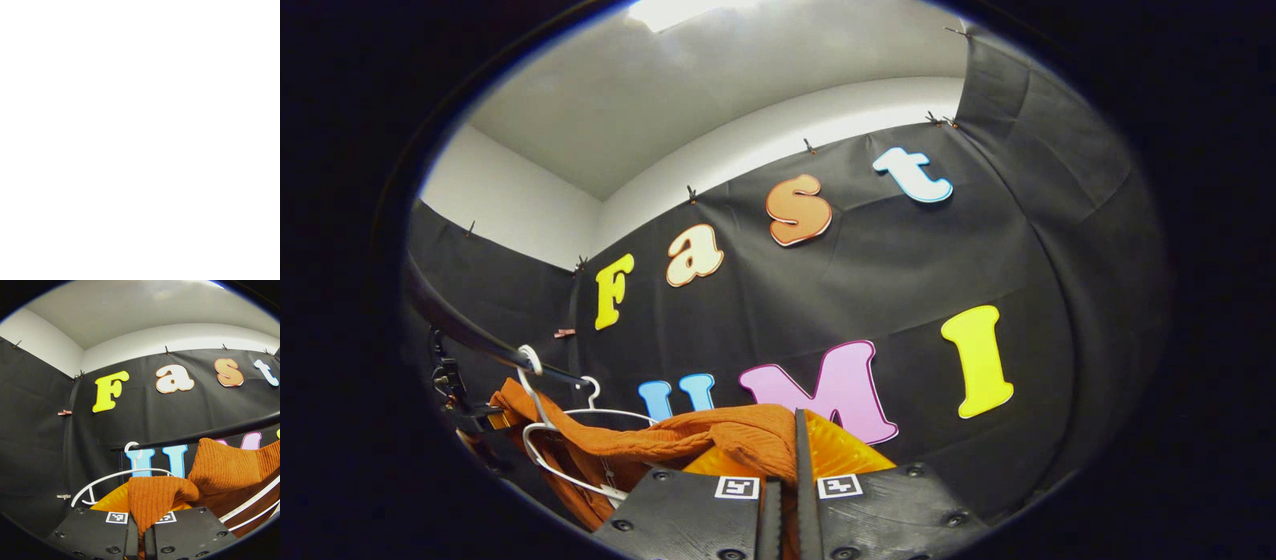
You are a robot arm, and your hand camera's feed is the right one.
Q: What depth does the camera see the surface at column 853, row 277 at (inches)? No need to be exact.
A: 24 in
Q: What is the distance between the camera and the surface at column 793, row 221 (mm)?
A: 727 mm
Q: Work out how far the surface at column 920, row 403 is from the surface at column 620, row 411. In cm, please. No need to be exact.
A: 93 cm
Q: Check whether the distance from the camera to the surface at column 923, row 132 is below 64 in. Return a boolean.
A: true
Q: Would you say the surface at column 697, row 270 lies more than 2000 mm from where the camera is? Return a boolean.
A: false
